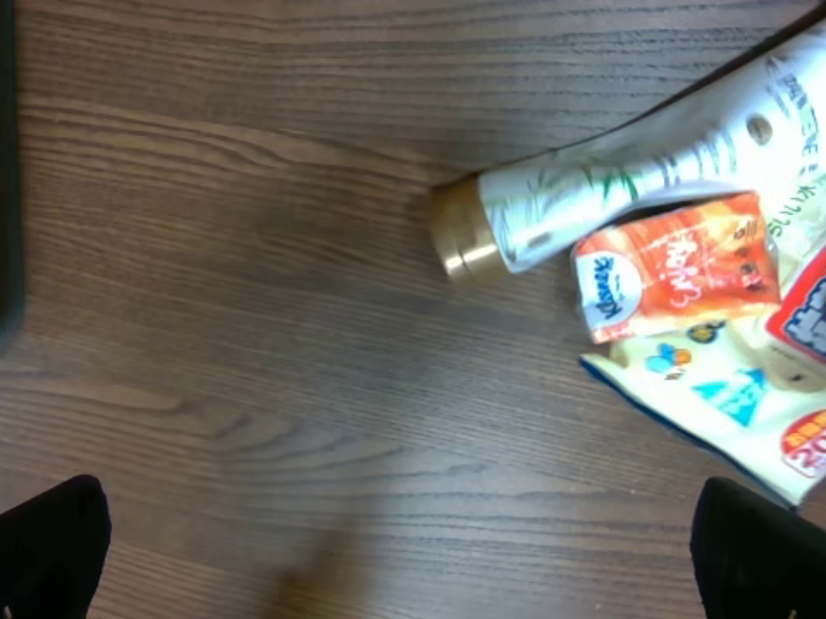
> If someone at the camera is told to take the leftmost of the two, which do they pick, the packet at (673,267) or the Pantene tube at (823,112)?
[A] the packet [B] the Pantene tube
[A]
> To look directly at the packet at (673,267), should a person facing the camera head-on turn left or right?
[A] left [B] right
[A]
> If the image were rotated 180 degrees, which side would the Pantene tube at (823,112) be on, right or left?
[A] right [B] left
[B]
